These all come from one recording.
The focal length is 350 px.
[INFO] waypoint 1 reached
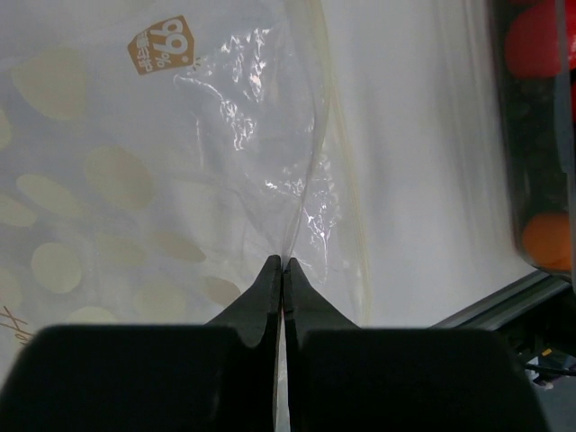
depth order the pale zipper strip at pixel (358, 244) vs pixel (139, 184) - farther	The pale zipper strip at pixel (358, 244).
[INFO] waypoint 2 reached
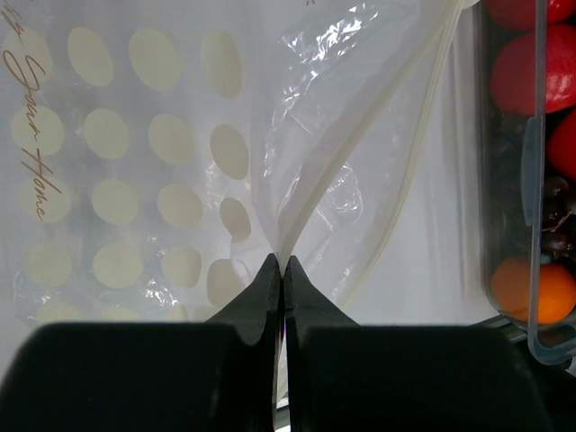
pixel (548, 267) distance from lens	36.0 centimeters.
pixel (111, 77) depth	25.3 centimeters.
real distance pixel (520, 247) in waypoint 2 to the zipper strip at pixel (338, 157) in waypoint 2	19.6 centimeters.
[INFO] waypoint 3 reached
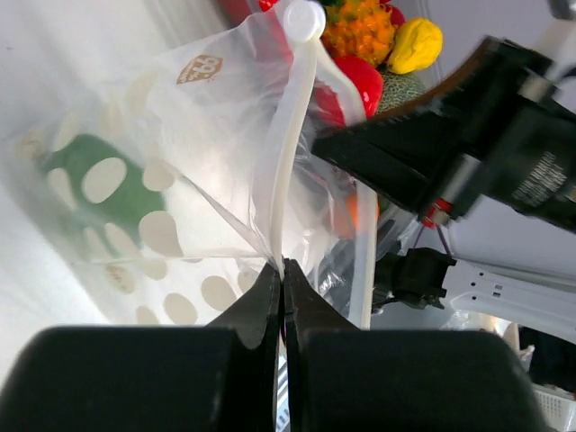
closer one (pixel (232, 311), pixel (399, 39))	Pixel (232, 311).
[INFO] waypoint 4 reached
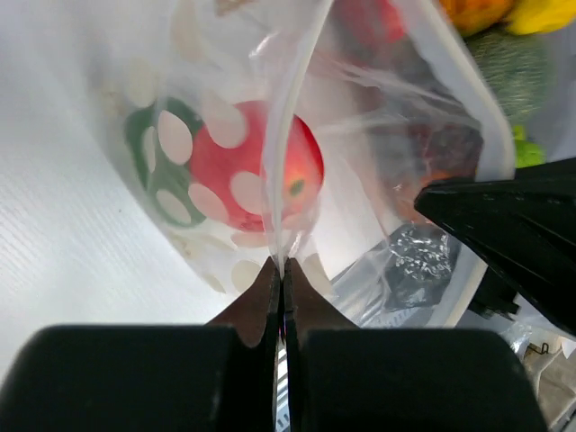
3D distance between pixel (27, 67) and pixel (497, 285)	52.2 centimeters.
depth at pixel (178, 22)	27.9 centimeters.
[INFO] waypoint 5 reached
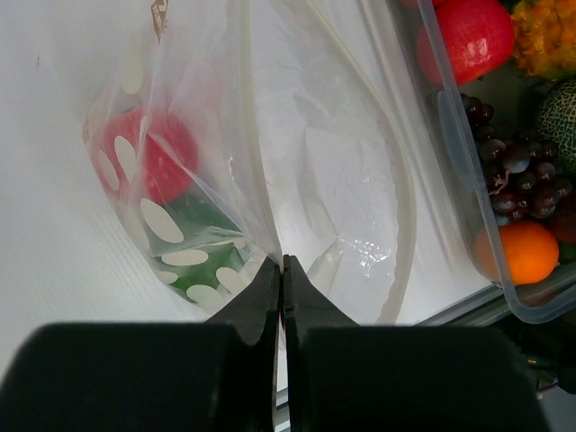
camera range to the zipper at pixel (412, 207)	39.4 centimeters.
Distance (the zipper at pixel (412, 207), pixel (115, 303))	32.9 centimeters.
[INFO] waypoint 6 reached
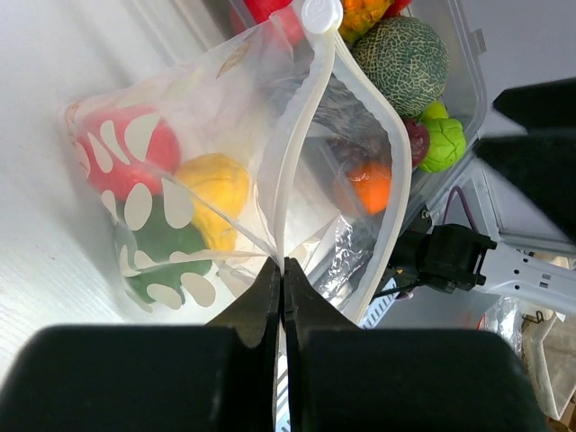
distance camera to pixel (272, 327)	8.0 centimeters.
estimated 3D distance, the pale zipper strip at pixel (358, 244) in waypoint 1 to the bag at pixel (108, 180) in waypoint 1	23.1 centimeters.
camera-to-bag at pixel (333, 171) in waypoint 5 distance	36.5 centimeters.
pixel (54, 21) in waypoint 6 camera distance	28.8 centimeters.
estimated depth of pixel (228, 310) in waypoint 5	8.9 centimeters.
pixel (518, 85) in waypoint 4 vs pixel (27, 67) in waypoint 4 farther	Pixel (518, 85) in waypoint 4.
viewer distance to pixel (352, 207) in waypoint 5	37.7 centimeters.
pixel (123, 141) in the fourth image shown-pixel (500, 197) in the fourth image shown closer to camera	Pixel (500, 197) in the fourth image shown.
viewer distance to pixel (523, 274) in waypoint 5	35.8 centimeters.
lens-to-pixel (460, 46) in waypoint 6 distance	47.9 centimeters.
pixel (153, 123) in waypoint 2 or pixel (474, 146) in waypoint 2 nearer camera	Pixel (153, 123) in waypoint 2.
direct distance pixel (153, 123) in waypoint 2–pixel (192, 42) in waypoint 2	6.8 centimeters.
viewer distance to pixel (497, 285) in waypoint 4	43.9 centimeters.
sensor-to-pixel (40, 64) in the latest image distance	28.6 centimeters.
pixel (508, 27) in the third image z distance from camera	54.3 centimeters.
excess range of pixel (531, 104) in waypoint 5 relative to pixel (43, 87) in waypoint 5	10.0 centimeters.
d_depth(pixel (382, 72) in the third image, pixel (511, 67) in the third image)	27.5 centimeters.
